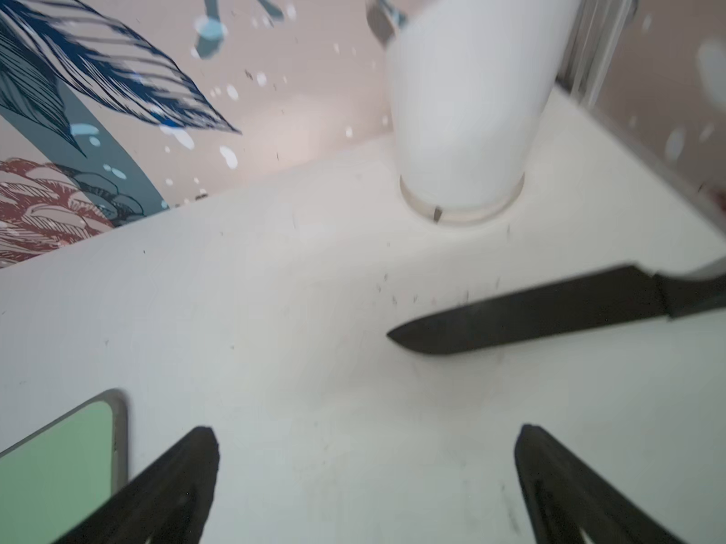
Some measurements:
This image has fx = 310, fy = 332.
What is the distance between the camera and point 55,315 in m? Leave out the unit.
0.346
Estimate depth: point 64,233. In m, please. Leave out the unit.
0.428
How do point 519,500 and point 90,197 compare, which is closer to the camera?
point 519,500
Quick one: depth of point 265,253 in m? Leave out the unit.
0.331
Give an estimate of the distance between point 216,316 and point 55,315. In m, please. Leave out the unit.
0.213
